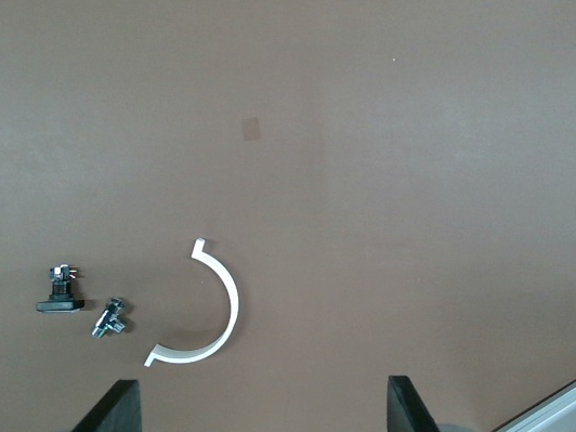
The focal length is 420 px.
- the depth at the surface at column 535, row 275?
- Depth: 58.6 cm.
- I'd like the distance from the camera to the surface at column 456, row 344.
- Looks like 59.4 cm.
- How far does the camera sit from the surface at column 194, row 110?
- About 57.2 cm from the camera.
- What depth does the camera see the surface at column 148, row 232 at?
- 58.5 cm from the camera.
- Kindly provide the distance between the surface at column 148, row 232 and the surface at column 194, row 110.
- Straight line: 17.8 cm.
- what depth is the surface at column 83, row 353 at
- 59.8 cm, roughly.
